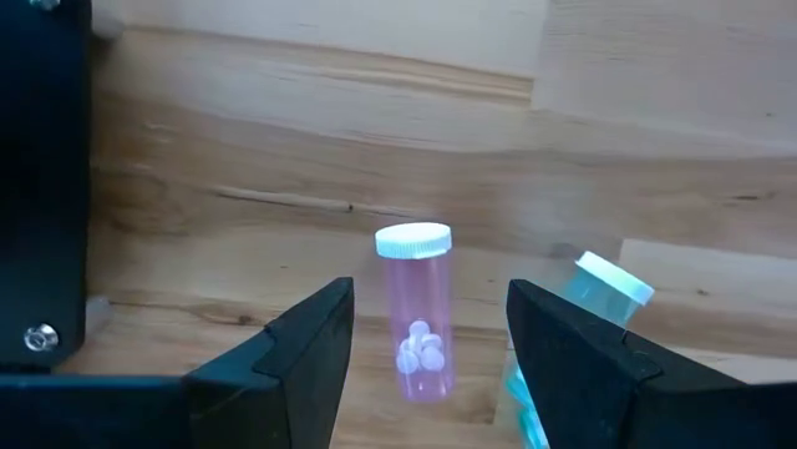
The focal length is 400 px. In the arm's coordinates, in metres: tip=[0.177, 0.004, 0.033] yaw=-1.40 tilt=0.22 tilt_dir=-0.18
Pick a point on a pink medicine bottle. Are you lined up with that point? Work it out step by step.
Pink medicine bottle: pixel (414, 243)
Spot straight below the gripper: (420, 262)
Error right in the picture: about -0.003 m
Error up in the picture: about 0.008 m
Picture right, in the arm's axes = (cos(yaw), sin(yaw)) = (cos(-1.40), sin(-1.40)) = (0.170, -0.985)
Picture up, in the arm's axes = (-sin(yaw), cos(yaw)) = (0.985, 0.170)
Move = error right * picture right + error up * picture up = -0.003 * (0.170, -0.985) + 0.008 * (0.985, 0.170) = (0.007, 0.004) m
Target = tip + move = (0.177, 0.004) + (0.007, 0.004) = (0.184, 0.008) m
Length of the move = sqrt(0.007^2 + 0.004^2) = 0.008 m
Lined up (within 0.02 m)? 0.008 < 0.02, so yes
